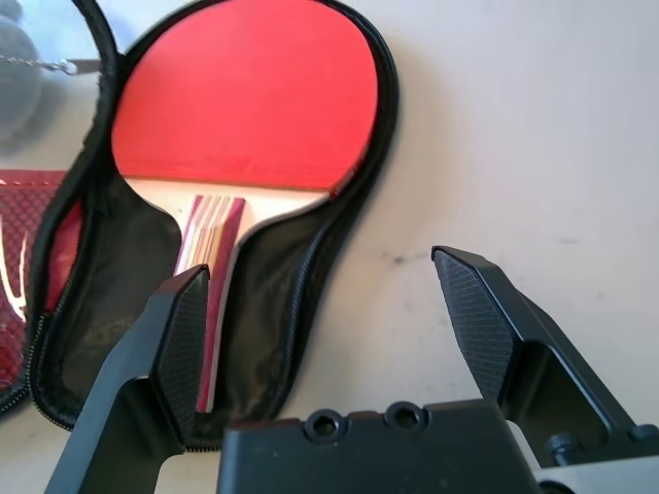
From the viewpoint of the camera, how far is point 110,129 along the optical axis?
225 millimetres

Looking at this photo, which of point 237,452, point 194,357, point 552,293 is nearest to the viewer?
point 237,452

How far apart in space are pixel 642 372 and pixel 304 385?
0.147 meters

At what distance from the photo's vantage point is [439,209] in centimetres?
20.7

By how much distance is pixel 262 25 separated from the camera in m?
0.243

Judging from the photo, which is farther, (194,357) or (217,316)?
(217,316)

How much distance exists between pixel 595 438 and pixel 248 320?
151mm

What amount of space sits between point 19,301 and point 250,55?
0.184 m

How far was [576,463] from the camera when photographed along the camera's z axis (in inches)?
2.56

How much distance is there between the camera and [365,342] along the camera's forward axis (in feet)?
0.628

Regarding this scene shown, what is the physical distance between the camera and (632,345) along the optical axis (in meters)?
0.176

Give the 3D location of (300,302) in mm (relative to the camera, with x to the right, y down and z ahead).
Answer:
(-11, 27, 194)

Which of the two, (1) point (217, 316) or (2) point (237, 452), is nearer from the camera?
(2) point (237, 452)

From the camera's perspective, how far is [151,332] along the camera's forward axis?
0.093m

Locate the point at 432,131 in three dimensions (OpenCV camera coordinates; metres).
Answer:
(0.059, -0.063, 0.221)

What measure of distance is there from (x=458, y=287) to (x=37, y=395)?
0.201 meters

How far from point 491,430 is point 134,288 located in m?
0.186

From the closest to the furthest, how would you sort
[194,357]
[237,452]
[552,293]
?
1. [237,452]
2. [194,357]
3. [552,293]

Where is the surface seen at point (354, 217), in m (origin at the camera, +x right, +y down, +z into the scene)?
(0.016, -0.015, 0.206)

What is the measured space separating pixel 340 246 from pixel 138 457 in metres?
0.136

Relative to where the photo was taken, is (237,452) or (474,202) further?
(474,202)

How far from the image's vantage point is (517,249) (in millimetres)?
195

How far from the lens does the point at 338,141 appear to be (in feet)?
0.691
